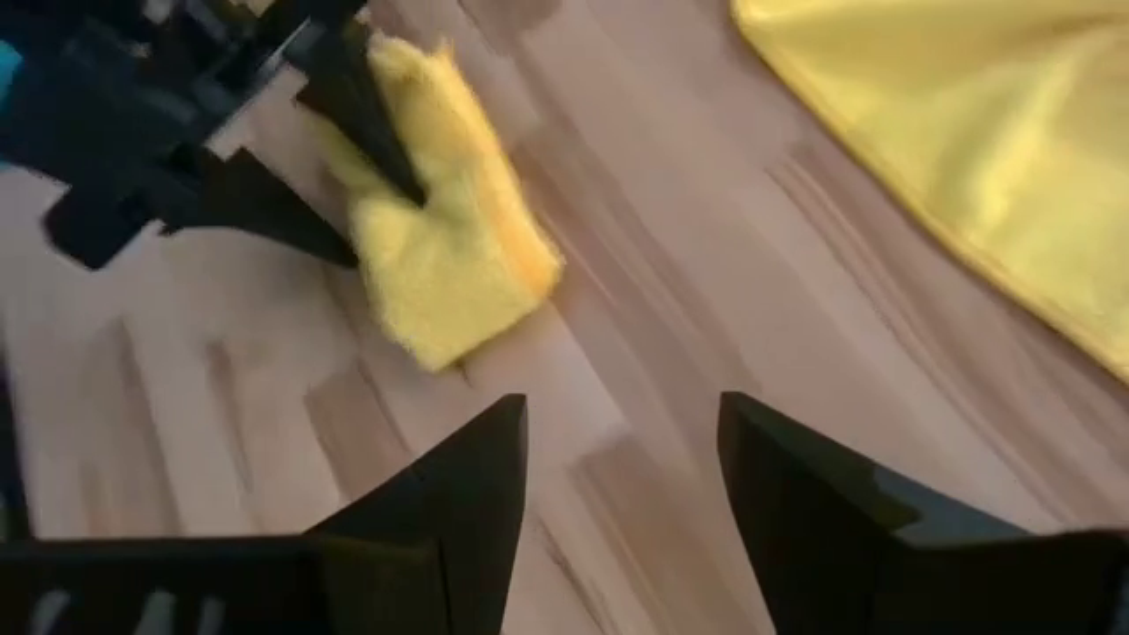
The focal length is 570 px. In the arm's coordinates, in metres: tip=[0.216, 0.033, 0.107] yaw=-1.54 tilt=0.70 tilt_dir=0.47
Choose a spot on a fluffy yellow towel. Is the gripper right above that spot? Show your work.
Fluffy yellow towel: pixel (461, 258)
Spot straight below the gripper: (708, 448)
Gap right in the picture ≈ -0.095 m
Gap up in the picture ≈ 0.079 m
Picture right, in the arm's axes = (cos(yaw), sin(yaw)) = (cos(-1.54), sin(-1.54)) = (0.031, -1.000)
Picture up, in the arm's axes = (-sin(yaw), cos(yaw)) = (1.000, 0.031)
Move = gap right * picture right + gap up * picture up = -0.095 * (0.031, -1.000) + 0.079 * (1.000, 0.031) = (0.076, 0.097) m
Goal = tip + move = (0.216, 0.033) + (0.076, 0.097) = (0.292, 0.130) m
Distance to move = sqrt(0.076^2 + 0.097^2) = 0.123 m
Lined up (within 0.02 m)? 0.123 >= 0.02, so no
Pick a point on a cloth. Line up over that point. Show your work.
Cloth: pixel (965, 89)
Spot straight below the gripper: (708, 448)
Gap right in the picture ≈ 0.107 m
Gap up in the picture ≈ 0.136 m
Picture right, in the arm's axes = (cos(yaw), sin(yaw)) = (cos(-1.54), sin(-1.54)) = (0.031, -1.000)
Picture up, in the arm's axes = (-sin(yaw), cos(yaw)) = (1.000, 0.031)
Move = gap right * picture right + gap up * picture up = 0.107 * (0.031, -1.000) + 0.136 * (1.000, 0.031) = (0.139, -0.103) m
Goal = tip + move = (0.216, 0.033) + (0.139, -0.103) = (0.355, -0.070) m
Distance to move = sqrt(0.139^2 + (-0.103)^2) = 0.173 m
Lined up before the move (within 0.02 m)? 0.173 >= 0.02, so no
